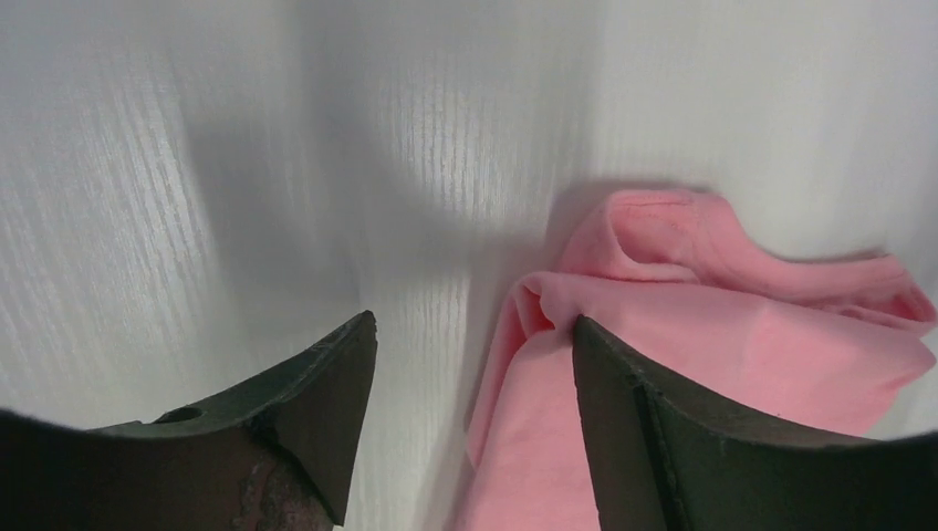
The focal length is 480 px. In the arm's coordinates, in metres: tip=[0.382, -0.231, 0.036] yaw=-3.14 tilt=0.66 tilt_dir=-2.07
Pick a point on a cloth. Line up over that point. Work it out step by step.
Cloth: pixel (792, 334)
Spot straight below the gripper: (452, 301)
Offset right in the picture ≈ 0.141 m
Offset up in the picture ≈ -0.023 m
Picture right, in the arm's axes = (cos(yaw), sin(yaw)) = (cos(-3.14), sin(-3.14)) = (-1.000, -0.002)
Picture up, in the arm's axes = (-sin(yaw), cos(yaw)) = (0.002, -1.000)
Move = offset right · picture right + offset up · picture up = 0.141 · (-1.000, -0.002) + (-0.023) · (0.002, -1.000) = (-0.141, 0.023) m
Goal = tip + move = (0.382, -0.231) + (-0.141, 0.023) = (0.241, -0.208) m
Length of the move = √((-0.141)² + 0.023²) = 0.143 m
Already lined up (within 0.02 m)? 0.143 ≥ 0.02, so no
